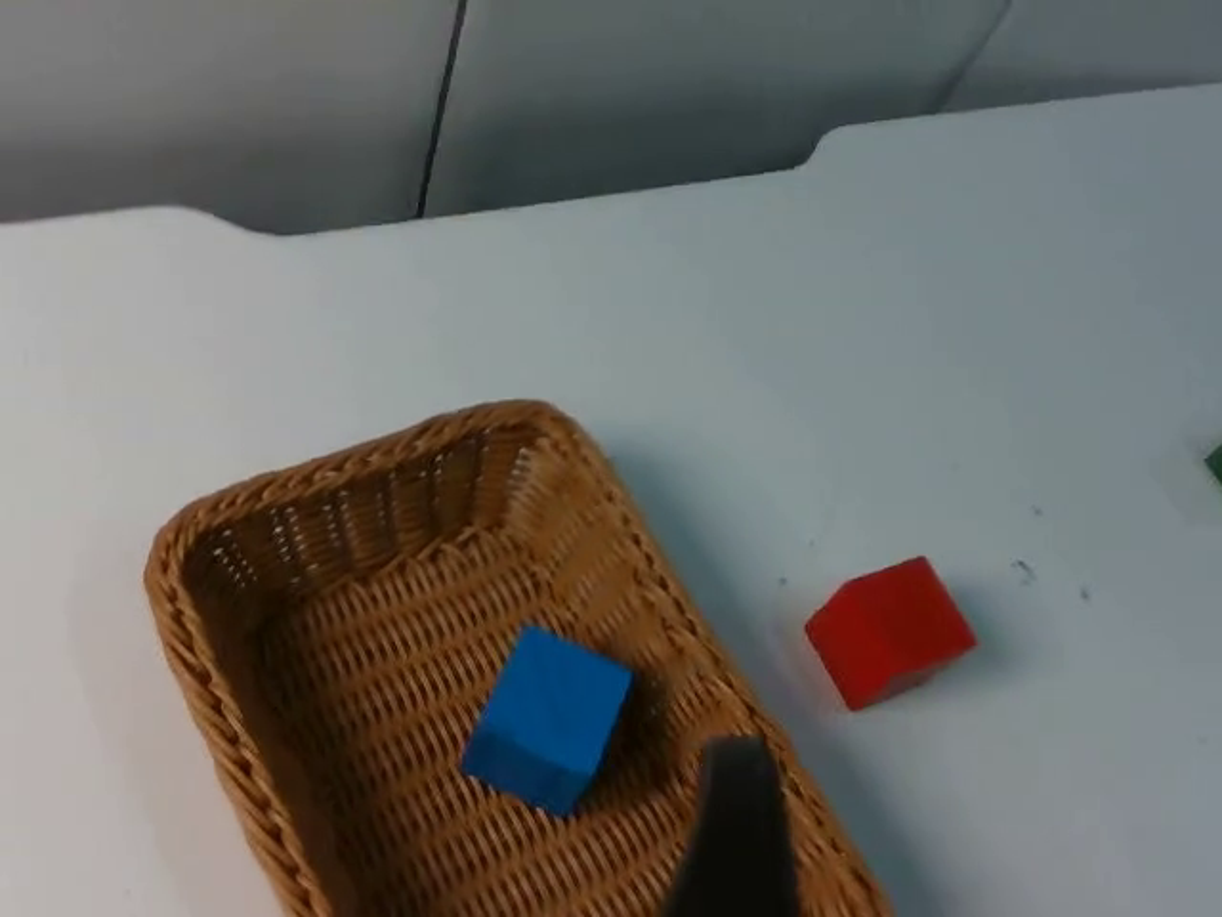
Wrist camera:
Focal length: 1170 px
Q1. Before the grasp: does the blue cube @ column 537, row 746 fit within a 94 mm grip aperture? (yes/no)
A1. yes

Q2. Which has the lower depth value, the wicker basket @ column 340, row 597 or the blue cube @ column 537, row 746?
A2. the blue cube

